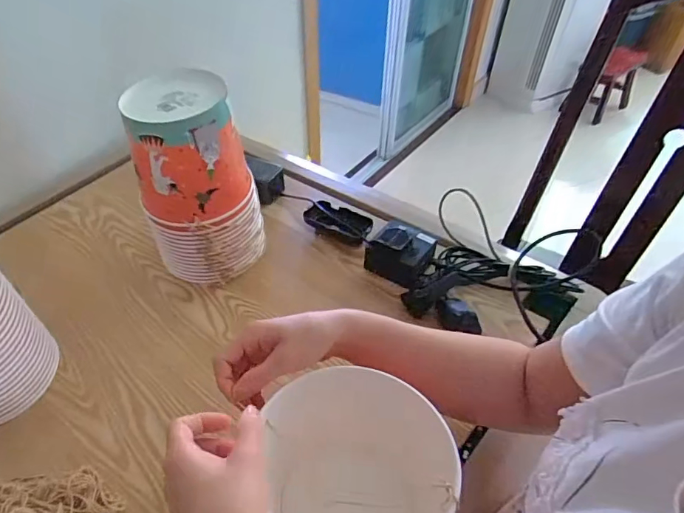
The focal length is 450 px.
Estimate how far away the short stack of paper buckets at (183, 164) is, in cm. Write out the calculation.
Edge pixels: (160, 73), (222, 283)
Actual span ≈ 30.1 cm
Apparent span = √((222 − 160)² + (283 − 73)²) = 219 px
Distance from the camera = focal length × actual span / apparent span = 450 × 30.1 / 219 = 61.8 cm
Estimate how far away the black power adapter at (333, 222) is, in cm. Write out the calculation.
Edge pixels: (306, 209), (368, 235)
Actual span ≈ 10.6 cm
Apparent span = √((368 − 306)² + (235 − 209)²) = 67 px
Distance from the camera = focal length × actual span / apparent span = 450 × 10.6 / 67 = 71.2 cm
